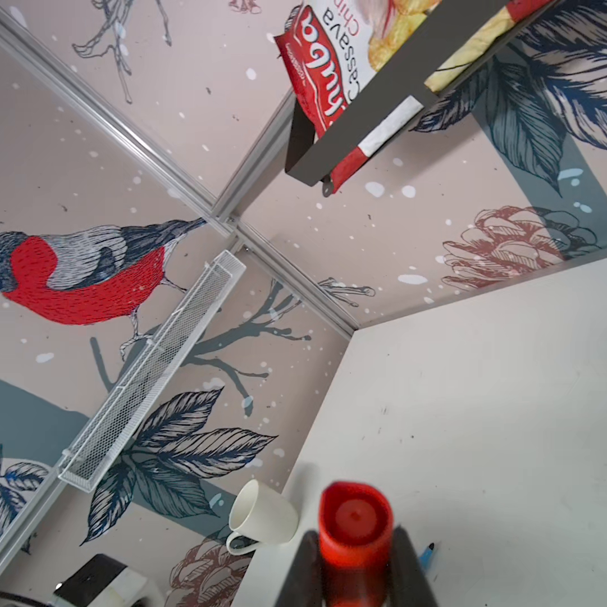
1. Wider than 2 inches? I mean the mug.
Yep
2. Distance, the mug at pixel x=264, y=517 to the red cap at pixel x=354, y=509?
Around 25 inches.
3. Which one is closer to the lens, the mug or the red cap at pixel x=354, y=509, in this image?
The red cap is the nearer one.
